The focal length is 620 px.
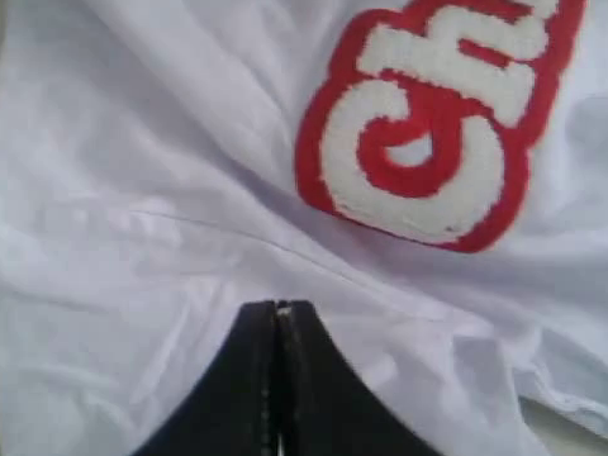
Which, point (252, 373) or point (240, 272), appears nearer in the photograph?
point (252, 373)

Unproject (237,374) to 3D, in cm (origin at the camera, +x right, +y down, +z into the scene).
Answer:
(-0.9, 2.1, 9.0)

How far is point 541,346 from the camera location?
26.8 centimetres

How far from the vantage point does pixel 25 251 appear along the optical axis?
0.25m

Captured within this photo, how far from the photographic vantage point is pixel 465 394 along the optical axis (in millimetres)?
258

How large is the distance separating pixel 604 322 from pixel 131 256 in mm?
200

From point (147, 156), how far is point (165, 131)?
0.048 ft

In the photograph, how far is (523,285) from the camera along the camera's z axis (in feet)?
0.90

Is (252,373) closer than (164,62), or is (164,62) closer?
(252,373)

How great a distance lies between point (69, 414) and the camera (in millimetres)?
238

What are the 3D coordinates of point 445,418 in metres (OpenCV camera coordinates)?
(0.055, 0.074, 0.255)

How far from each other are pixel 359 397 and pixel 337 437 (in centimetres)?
1.1

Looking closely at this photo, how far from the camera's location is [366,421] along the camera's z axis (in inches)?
3.09

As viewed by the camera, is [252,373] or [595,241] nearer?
[252,373]

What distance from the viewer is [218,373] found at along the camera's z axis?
90 millimetres

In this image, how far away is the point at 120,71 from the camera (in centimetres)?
28.3

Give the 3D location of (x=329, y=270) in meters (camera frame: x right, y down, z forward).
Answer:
(0.011, 0.018, 0.267)

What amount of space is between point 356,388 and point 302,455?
0.02 meters

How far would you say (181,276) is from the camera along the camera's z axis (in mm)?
258

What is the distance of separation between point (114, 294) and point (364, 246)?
106 mm
